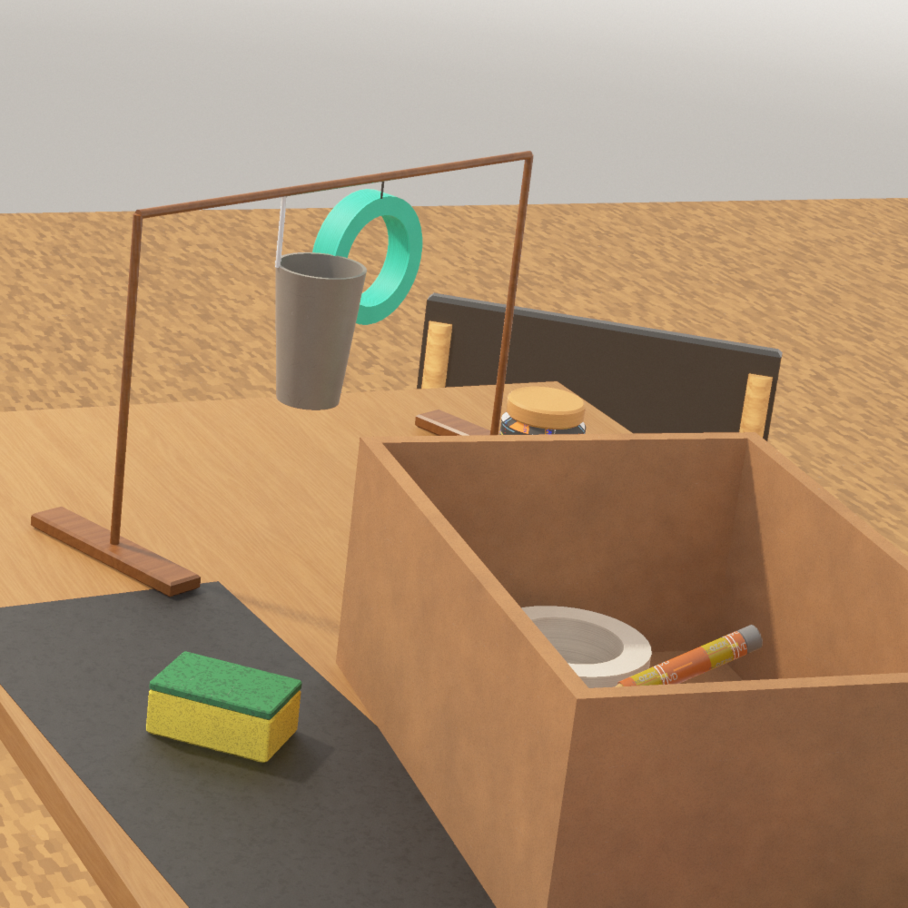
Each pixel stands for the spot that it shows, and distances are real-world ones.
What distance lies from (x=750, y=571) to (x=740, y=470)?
0.07 meters

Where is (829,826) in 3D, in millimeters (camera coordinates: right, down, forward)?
(216, 215, 1435)

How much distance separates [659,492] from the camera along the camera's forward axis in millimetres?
1776

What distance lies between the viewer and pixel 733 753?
139.3cm

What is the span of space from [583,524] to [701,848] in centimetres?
39.8

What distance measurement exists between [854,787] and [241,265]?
465.8 cm

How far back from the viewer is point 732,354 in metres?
2.89

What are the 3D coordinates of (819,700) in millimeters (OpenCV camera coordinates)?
(205, 138, 1399)

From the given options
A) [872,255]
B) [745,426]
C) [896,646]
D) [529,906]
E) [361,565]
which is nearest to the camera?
[529,906]

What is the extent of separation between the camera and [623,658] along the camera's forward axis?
169.0 cm

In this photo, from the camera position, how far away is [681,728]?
1375 millimetres

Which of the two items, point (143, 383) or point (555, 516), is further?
point (143, 383)

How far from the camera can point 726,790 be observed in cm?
140.1

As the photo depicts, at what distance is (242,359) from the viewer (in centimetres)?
532.2

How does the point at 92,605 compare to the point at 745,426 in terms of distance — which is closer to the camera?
the point at 92,605

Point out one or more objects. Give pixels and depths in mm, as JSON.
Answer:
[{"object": "cup", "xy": [315, 326], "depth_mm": 1914}]

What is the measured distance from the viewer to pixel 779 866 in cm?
143.3

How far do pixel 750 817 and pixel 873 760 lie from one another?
0.08 metres
